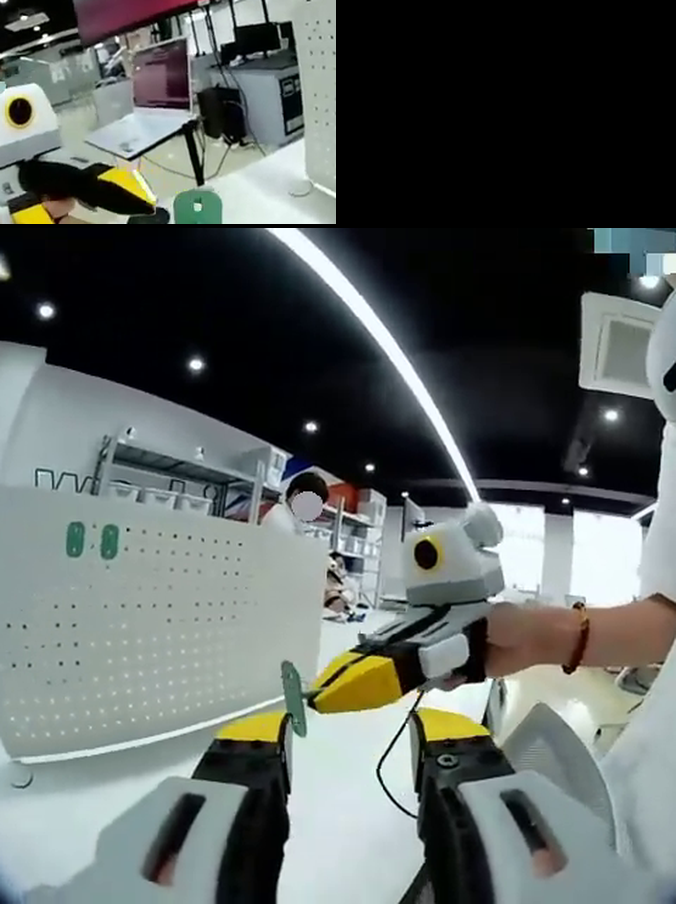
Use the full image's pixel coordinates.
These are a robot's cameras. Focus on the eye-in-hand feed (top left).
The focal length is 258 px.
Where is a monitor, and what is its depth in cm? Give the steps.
Pixel: (158, 74)
Edges: (159, 44), (161, 107)
Size in pixels = √((161 − 159)² + (107 − 44)²) = 63 px
Real size ≈ 21.5 cm
Depth = focal length × real size ÷ size in pixels = 258 × 21.5 ÷ 63 = 88.0 cm
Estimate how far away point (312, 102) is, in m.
0.452
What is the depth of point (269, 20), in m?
4.270
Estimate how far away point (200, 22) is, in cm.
584.5
